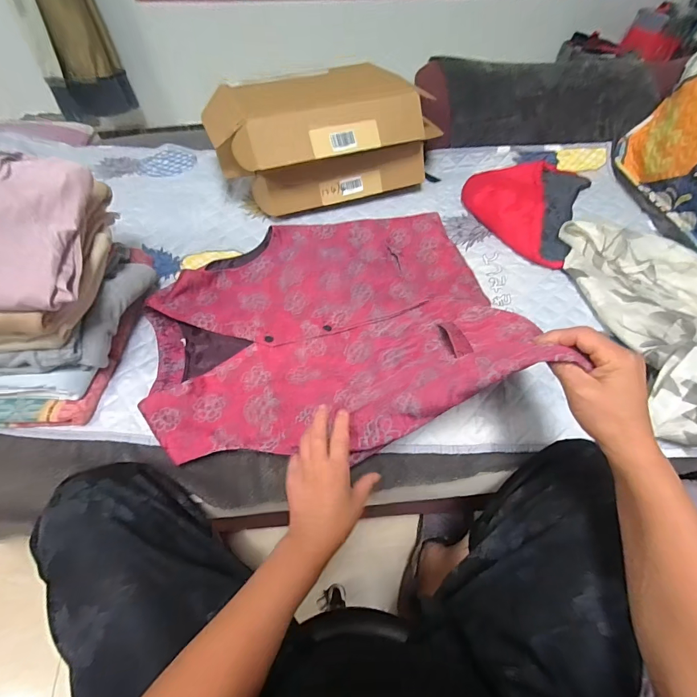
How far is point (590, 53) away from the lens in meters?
1.989

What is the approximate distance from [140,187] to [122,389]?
2.010 feet

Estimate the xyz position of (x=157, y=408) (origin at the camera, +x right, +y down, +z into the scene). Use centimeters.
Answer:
(-27.3, 8.5, 53.1)

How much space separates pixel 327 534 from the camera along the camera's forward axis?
0.414 metres

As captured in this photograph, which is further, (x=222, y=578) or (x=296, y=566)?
(x=222, y=578)

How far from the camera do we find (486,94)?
41.35 inches

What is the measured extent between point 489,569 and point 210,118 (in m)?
0.973

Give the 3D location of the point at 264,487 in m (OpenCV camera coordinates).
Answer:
(-0.118, 0.195, 0.520)

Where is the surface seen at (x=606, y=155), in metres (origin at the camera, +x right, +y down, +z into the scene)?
(0.690, -0.515, 0.993)

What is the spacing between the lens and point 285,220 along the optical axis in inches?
33.15

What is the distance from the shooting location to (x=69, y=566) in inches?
14.53

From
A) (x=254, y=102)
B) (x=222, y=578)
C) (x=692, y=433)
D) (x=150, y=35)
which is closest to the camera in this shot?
(x=222, y=578)

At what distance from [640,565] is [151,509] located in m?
0.492

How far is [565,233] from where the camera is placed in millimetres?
763

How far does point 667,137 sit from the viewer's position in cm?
90.5

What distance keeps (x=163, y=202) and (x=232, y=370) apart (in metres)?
0.546

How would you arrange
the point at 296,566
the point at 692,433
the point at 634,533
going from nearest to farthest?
the point at 634,533
the point at 296,566
the point at 692,433

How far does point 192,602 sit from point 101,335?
38.6cm

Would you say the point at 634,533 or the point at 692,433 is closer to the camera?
the point at 634,533

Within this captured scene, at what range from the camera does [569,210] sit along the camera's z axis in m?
0.847

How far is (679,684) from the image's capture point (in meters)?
0.286

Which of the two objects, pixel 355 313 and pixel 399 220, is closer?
pixel 355 313

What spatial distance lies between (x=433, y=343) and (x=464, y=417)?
126mm
